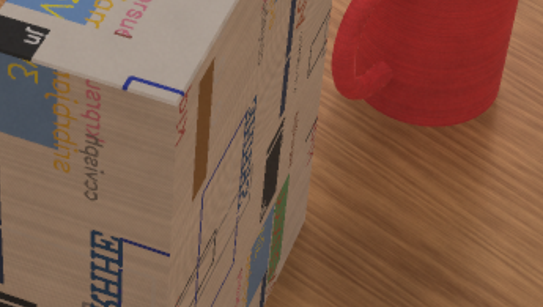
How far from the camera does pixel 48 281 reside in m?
0.594

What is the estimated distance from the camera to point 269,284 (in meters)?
0.749

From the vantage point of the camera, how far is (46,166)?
1.823 feet

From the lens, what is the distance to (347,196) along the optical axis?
2.617ft

